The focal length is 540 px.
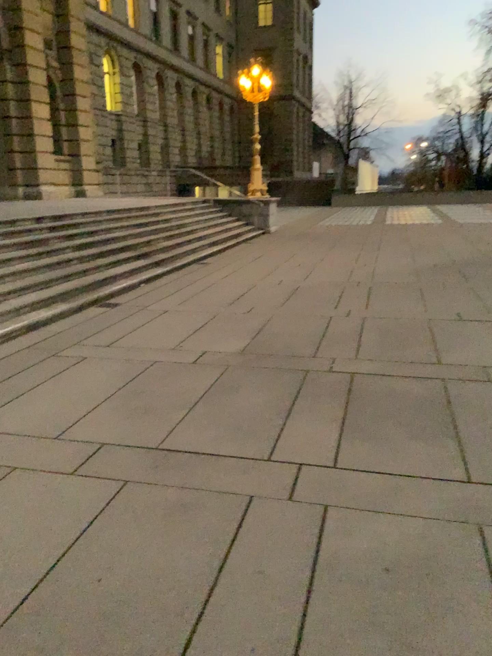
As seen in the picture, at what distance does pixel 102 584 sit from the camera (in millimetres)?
2314

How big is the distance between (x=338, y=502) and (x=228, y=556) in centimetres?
70

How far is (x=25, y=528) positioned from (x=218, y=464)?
1.11 meters

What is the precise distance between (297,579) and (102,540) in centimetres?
95

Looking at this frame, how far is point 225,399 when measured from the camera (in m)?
4.30

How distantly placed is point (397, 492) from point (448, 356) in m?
2.38

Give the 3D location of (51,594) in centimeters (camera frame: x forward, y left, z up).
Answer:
(227, 81, -114)

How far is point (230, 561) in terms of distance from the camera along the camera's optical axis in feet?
8.02

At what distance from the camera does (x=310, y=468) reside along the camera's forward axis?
323cm

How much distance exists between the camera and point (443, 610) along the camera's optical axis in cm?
212

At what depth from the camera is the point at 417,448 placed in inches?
134

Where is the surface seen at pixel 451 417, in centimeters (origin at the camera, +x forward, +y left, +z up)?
(382, -145, -68)

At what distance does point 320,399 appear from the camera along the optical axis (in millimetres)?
4238

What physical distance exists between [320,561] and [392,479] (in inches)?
32.6

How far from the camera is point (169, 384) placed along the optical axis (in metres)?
4.66

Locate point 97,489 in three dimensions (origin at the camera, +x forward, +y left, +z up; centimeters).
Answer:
(304, 82, -94)

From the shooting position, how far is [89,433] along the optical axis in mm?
3756
